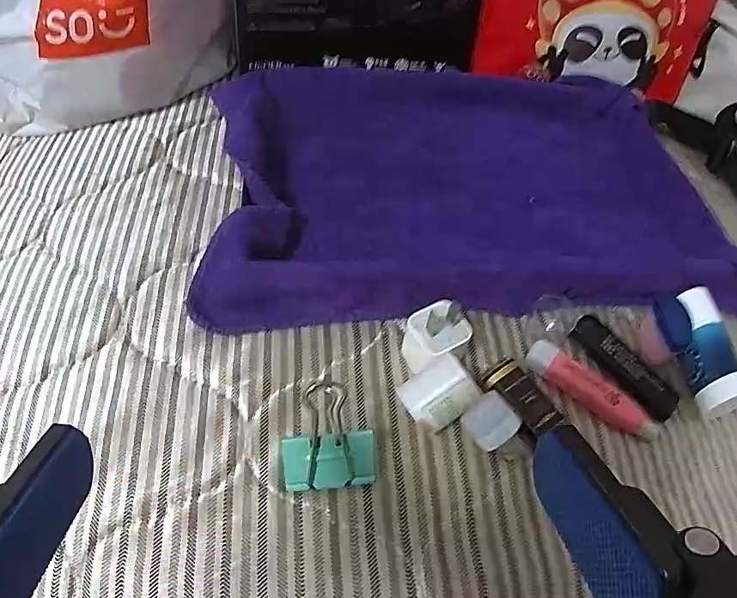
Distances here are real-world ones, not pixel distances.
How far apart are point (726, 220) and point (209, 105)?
467 millimetres

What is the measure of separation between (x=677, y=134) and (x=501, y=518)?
42.7 centimetres

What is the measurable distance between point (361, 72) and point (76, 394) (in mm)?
309

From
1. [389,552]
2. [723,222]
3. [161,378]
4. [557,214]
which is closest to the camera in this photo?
[389,552]

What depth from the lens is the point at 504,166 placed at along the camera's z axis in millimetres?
382

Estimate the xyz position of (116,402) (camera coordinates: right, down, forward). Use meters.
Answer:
(-0.128, 0.055, 0.245)

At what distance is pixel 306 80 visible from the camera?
0.382 metres

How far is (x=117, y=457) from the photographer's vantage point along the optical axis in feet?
0.744

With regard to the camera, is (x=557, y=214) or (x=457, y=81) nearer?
(x=557, y=214)

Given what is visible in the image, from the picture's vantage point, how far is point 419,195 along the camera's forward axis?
0.352 meters

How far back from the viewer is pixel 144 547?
203mm

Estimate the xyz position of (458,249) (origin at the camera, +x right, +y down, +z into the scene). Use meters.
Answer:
(0.056, -0.031, 0.326)

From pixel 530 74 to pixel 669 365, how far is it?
0.920ft

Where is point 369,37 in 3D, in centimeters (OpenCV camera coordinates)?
(0.5, -22.3, 41.2)

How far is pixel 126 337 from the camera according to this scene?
0.888 feet

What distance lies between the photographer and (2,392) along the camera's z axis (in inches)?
9.35

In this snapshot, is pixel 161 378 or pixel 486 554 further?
pixel 161 378

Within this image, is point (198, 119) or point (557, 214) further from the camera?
point (198, 119)

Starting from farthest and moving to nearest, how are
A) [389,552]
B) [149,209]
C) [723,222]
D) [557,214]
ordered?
[723,222] > [557,214] > [149,209] > [389,552]

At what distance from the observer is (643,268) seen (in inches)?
11.37

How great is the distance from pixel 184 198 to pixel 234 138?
0.055m

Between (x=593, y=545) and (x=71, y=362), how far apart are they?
267 mm

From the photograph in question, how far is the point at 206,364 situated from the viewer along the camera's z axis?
0.266 meters
